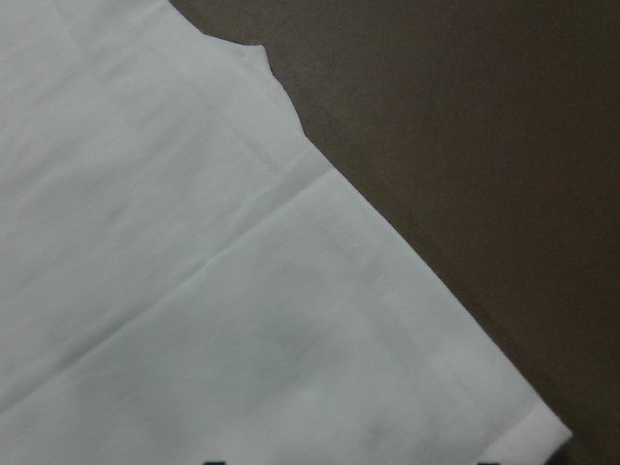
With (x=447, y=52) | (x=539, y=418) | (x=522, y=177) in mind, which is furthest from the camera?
(x=447, y=52)

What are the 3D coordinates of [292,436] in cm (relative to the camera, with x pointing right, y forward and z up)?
(-0.7, 15.8, -7.2)

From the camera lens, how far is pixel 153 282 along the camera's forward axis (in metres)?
0.18

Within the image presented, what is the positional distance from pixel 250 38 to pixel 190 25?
31 millimetres

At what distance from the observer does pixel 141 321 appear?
0.18 meters

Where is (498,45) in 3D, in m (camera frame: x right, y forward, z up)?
(0.081, 0.193, 0.080)

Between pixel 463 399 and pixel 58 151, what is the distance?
204mm

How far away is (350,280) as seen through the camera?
17.1cm

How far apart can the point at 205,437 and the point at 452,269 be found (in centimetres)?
10.9

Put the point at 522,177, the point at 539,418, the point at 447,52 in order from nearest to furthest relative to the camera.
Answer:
1. the point at 539,418
2. the point at 522,177
3. the point at 447,52

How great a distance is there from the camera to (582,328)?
0.15 metres

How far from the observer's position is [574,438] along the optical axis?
0.14 metres

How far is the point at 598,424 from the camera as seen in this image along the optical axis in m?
0.14

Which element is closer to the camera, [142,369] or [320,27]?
[142,369]

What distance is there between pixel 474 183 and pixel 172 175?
0.13 metres

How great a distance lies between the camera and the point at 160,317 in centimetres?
17.9

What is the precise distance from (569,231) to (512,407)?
6.7 centimetres

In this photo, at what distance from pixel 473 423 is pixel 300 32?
181mm

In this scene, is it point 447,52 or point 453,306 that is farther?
point 447,52

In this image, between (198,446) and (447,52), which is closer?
(198,446)

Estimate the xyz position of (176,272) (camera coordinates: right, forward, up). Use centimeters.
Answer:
(-5.5, 18.3, -1.7)

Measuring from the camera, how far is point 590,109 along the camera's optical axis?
17.7 centimetres

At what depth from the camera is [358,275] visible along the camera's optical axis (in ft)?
0.56
